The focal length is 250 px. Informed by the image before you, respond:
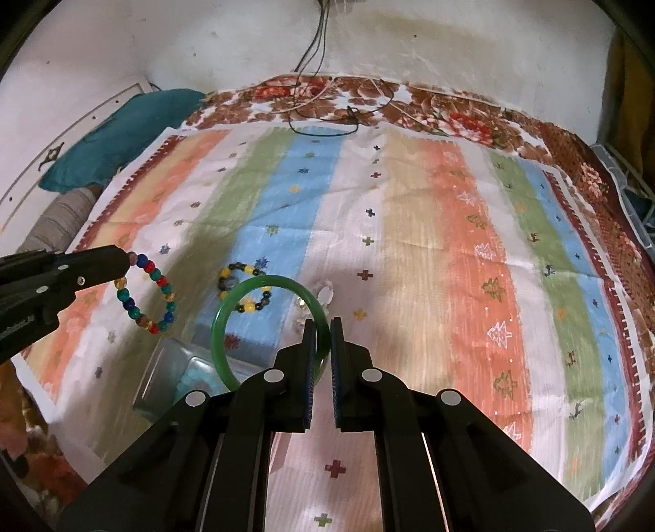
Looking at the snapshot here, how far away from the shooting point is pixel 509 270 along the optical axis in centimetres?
31.1

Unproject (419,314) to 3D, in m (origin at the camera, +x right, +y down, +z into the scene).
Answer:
(0.109, 0.055, 0.278)

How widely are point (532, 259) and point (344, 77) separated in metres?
0.806

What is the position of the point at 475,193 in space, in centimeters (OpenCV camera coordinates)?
(29.5, -14.7, 42.1)

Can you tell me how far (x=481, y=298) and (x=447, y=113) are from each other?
0.627 metres

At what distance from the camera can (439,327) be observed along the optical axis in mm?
269

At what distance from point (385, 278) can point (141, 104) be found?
104.6 centimetres

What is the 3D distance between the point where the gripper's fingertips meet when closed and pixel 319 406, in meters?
0.138

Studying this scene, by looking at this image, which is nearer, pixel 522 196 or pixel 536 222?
pixel 536 222

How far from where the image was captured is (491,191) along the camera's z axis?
0.428 m

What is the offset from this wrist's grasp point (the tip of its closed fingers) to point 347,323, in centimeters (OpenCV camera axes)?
(2.2, 2.6, 14.7)

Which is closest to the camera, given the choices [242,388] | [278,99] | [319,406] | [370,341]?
[242,388]

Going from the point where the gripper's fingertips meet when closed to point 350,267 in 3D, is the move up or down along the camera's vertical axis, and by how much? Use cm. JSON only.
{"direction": "up", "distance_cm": 3.6}

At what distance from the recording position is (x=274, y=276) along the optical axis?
5.24 inches

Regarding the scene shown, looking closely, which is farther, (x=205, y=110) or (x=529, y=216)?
(x=205, y=110)

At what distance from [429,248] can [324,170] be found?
253 millimetres

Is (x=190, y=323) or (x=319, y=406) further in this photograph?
(x=190, y=323)

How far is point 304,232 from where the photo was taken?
1.188ft

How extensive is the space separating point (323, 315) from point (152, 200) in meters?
0.533

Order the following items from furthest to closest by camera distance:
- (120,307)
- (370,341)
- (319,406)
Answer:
(120,307) → (370,341) → (319,406)

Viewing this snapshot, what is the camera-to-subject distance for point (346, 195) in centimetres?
40.2

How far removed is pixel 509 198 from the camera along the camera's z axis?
0.417 m

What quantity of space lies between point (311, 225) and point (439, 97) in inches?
26.91

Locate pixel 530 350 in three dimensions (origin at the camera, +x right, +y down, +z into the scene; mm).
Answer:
(266, 108, 235)

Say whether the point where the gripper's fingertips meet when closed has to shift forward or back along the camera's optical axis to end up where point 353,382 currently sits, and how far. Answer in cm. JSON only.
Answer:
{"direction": "back", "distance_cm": 5.3}

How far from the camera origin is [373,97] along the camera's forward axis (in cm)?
66.9

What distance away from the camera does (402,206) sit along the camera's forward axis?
0.388m
